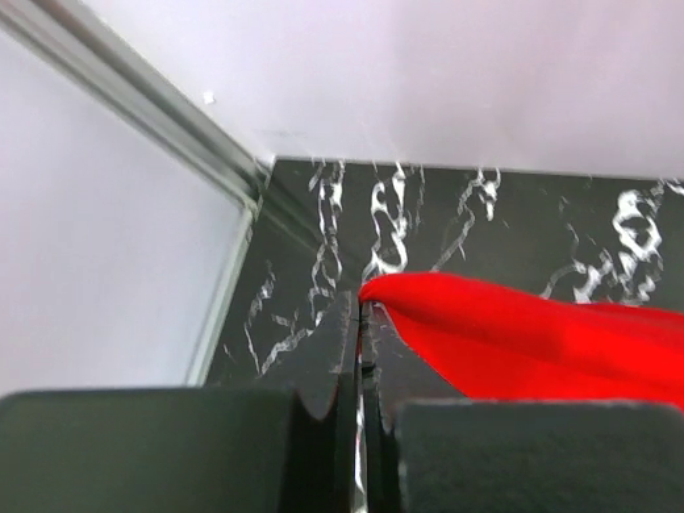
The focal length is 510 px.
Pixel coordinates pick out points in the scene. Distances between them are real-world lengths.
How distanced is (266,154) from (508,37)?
24.6cm

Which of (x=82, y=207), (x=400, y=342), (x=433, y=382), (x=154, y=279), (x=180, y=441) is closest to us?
(x=180, y=441)

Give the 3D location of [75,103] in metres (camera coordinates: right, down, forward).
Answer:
(-0.158, -0.091, 0.308)

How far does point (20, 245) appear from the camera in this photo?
29.3 cm

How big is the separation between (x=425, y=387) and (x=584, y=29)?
0.633 ft

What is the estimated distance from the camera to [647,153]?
11.17 inches

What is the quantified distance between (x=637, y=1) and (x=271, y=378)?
19.9 centimetres

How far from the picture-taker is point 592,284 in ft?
0.985

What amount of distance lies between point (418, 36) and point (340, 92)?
77 mm

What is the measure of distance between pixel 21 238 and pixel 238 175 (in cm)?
17.4

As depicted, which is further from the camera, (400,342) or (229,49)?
(229,49)

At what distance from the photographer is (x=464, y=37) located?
0.762ft

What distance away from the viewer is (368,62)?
269 mm

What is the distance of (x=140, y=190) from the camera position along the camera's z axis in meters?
0.361

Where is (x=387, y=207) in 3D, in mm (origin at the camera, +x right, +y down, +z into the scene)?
(33, -36, 372)

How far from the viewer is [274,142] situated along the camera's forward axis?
1.319 ft

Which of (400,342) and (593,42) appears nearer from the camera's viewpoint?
(400,342)

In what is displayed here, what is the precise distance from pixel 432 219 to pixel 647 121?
0.146 meters

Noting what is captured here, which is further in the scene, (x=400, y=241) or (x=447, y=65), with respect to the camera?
(x=400, y=241)

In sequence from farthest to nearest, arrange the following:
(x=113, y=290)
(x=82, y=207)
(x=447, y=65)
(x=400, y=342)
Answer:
(x=113, y=290) → (x=82, y=207) → (x=447, y=65) → (x=400, y=342)

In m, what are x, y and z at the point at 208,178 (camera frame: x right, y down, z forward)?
(-0.107, -0.063, 0.416)

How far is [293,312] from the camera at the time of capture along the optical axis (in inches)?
14.69

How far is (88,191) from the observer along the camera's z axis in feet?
1.070
